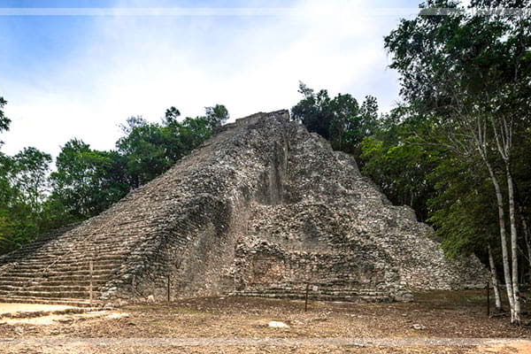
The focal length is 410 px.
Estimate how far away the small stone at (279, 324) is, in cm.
671.1
